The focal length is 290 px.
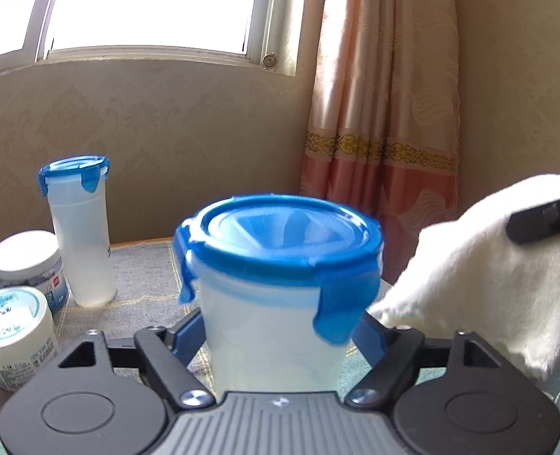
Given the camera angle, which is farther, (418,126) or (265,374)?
(418,126)

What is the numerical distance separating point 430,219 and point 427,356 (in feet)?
2.967

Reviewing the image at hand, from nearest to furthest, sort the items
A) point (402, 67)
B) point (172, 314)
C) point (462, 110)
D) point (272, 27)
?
point (172, 314) → point (402, 67) → point (272, 27) → point (462, 110)

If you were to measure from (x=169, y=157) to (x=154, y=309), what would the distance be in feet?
1.461

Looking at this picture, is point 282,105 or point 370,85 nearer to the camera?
point 370,85

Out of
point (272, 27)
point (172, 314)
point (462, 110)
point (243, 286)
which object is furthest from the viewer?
point (462, 110)

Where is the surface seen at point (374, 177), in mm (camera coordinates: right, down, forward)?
(269, -145, 786)

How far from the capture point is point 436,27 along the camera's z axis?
68.6cm

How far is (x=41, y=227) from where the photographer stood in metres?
0.509

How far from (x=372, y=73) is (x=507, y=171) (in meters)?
0.605

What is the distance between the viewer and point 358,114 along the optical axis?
0.664m

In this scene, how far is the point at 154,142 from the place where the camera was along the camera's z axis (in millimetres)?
606

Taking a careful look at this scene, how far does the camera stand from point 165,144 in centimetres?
62.4

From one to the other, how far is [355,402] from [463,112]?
1135mm

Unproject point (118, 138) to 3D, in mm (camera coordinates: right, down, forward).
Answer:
(-364, -205, 557)

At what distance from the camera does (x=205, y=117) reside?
2.135ft

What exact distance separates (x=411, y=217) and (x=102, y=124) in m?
0.855

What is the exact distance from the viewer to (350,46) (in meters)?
0.613

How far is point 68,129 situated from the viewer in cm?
48.4

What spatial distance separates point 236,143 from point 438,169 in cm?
64.8

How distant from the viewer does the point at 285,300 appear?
0.082 meters

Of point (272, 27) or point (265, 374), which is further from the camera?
point (272, 27)

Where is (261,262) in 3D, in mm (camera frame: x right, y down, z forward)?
(-5, 10, 80)
